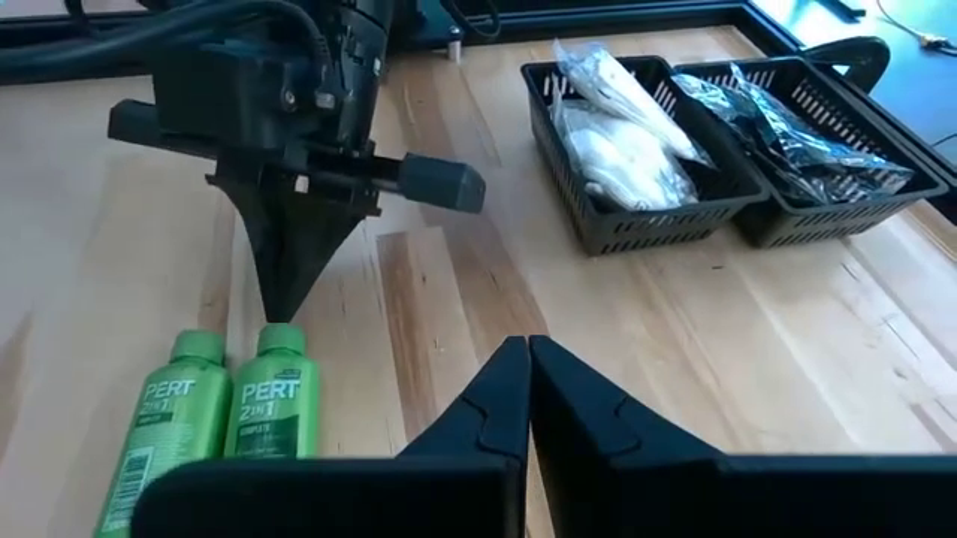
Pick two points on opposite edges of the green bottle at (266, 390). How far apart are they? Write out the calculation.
True size ≈ 3.6 cm
Endpoints: (237, 389), (318, 394)
Apparent size = √((318 - 237)² + (394 - 389)²) = 81 px
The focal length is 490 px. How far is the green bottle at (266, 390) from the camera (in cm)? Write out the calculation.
Distance = focal length × true size / apparent size = 490 × 3.6 / 81 = 21.8 cm
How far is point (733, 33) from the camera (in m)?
0.51
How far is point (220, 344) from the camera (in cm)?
24.6
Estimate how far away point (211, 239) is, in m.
0.31
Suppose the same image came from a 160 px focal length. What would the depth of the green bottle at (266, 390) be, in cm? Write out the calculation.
Distance = focal length × true size / apparent size = 160 × 3.6 / 81 = 7.1 cm
